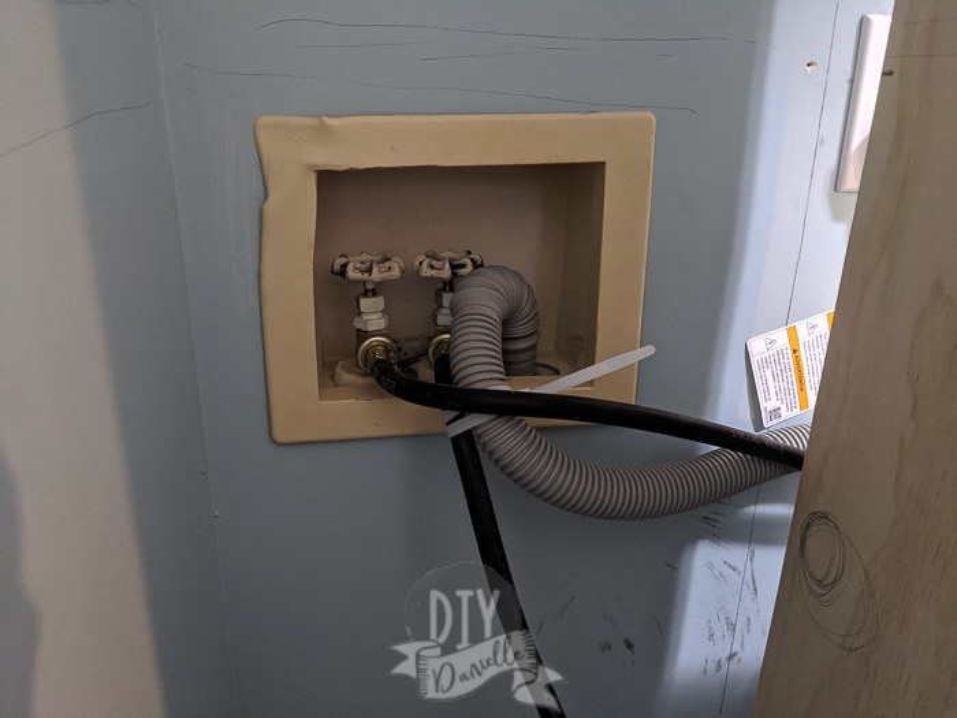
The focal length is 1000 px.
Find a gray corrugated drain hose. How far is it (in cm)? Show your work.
Location: (546, 464)
Edge pixels: (453, 333), (704, 505)
Size in the image = √((704 - 453)² + (505 - 333)²) = 304 px
True size ≈ 20.8 cm
Depth = focal length · true size / size in the image = 1000 · 20.8 / 304 = 68.4 cm
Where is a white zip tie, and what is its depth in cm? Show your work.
Location: (551, 386)
Edge pixels: (447, 427), (652, 348)
Size in the image = √((652 - 447)² + (427 - 348)²) = 220 px
True size ≈ 14.9 cm
Depth = focal length · true size / size in the image = 1000 · 14.9 / 220 = 67.7 cm
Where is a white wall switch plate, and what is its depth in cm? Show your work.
Location: (863, 100)
Edge pixels: (846, 190), (878, 15)
Size in the image = √((878 - 846)² + (190 - 15)²) = 178 px
True size ≈ 11.9 cm
Depth = focal length · true size / size in the image = 1000 · 11.9 / 178 = 66.9 cm
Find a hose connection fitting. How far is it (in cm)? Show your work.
Location: (369, 302)
Edge pixels: (364, 252), (368, 369)
Size in the image = √((368 - 364)² + (369 - 252)²) = 117 px
True size ≈ 8.1 cm
Depth = focal length · true size / size in the image = 1000 · 8.1 / 117 = 69.2 cm
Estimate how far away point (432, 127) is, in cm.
63.2
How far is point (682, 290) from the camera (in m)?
0.704
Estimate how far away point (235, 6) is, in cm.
60.7
